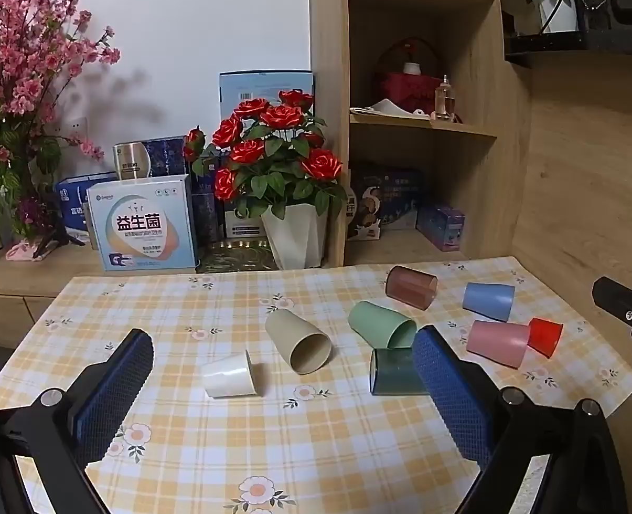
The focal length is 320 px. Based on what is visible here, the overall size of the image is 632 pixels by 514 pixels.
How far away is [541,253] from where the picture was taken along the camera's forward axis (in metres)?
0.725

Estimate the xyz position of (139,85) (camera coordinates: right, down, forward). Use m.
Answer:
(-0.553, -0.544, 0.811)

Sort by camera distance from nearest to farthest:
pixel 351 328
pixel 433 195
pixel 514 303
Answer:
pixel 351 328 → pixel 514 303 → pixel 433 195

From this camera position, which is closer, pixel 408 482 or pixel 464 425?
pixel 464 425

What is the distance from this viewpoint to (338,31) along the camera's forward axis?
555mm

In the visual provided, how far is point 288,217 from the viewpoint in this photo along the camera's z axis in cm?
70.1

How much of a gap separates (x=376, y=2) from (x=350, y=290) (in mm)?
831

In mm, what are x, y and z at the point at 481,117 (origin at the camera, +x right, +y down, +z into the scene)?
(464, -367, 743)

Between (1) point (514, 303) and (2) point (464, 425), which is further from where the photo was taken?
(1) point (514, 303)

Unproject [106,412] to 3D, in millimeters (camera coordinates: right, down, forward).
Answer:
(-58, 46, 70)

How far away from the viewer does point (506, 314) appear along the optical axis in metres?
0.553

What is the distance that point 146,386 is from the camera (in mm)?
408

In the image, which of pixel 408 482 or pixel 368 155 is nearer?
pixel 408 482

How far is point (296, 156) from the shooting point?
2.099ft

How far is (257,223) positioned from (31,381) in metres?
0.759

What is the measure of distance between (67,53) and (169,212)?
1.727 feet

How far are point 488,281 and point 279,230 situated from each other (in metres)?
0.532

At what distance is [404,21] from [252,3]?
0.496 m

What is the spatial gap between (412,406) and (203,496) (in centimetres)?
29.7

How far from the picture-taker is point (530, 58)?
577 millimetres

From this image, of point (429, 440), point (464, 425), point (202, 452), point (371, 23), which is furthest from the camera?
point (371, 23)

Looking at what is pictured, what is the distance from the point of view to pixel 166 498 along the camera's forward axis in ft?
0.846

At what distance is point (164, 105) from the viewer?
859 mm
